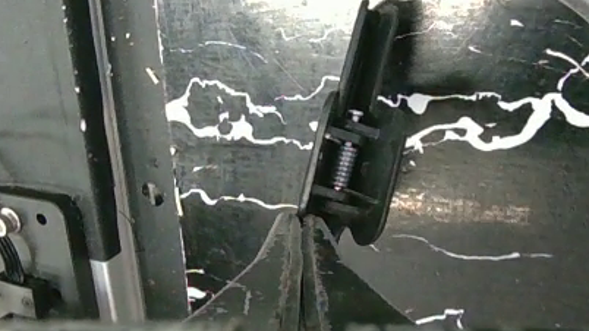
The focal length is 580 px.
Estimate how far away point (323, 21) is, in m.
0.196
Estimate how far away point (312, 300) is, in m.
0.091
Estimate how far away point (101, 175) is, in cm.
26.3
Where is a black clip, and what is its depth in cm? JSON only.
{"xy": [352, 173], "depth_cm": 16.1}
